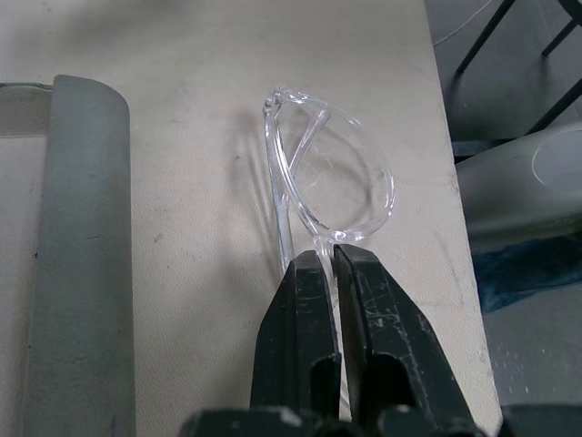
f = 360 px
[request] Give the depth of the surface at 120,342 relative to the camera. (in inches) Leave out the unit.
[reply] 3.9
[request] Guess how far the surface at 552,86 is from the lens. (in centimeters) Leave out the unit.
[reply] 108.9
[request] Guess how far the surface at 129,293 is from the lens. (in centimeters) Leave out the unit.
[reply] 11.1
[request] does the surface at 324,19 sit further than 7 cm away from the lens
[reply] yes
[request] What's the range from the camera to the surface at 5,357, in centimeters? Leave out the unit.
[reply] 10.6
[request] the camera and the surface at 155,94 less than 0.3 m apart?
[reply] yes
